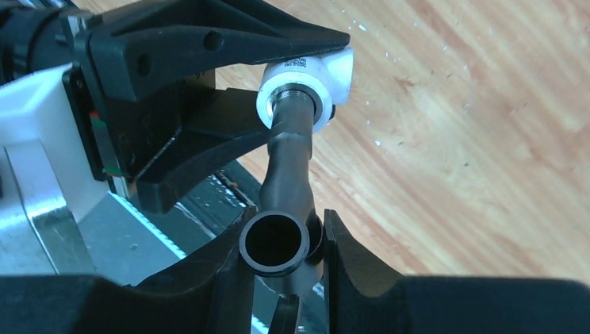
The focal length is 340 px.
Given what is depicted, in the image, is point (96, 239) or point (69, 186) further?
point (96, 239)

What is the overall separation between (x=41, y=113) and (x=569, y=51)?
0.43 metres

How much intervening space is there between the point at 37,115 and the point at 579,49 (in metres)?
0.43

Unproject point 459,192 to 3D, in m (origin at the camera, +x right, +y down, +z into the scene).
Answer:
(0.190, 0.029, 0.385)

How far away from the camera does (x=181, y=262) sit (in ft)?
0.29

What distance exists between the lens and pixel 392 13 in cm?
35.2

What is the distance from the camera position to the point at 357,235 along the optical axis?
1.389 ft

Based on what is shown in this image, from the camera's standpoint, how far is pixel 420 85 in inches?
14.34

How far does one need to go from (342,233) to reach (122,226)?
45.8 centimetres

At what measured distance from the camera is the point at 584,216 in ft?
1.20

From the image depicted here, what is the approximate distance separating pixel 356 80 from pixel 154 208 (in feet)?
0.92

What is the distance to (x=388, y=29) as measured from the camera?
35.6 centimetres

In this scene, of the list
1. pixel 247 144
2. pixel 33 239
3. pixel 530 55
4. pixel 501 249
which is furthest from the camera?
pixel 501 249

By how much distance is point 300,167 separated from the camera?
12.9cm

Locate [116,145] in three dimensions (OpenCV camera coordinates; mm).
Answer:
(-71, -9, 138)

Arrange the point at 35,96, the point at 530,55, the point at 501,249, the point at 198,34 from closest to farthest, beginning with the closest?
the point at 35,96, the point at 198,34, the point at 530,55, the point at 501,249

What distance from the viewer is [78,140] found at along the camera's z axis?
13.5 centimetres

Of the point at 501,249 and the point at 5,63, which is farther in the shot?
the point at 501,249

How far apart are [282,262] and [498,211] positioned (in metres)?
0.37

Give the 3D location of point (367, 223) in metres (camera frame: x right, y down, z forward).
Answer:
(0.089, 0.069, 0.416)

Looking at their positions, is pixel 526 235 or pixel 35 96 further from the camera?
pixel 526 235

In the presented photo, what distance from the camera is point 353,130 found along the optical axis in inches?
15.38

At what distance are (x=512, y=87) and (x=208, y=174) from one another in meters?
0.33
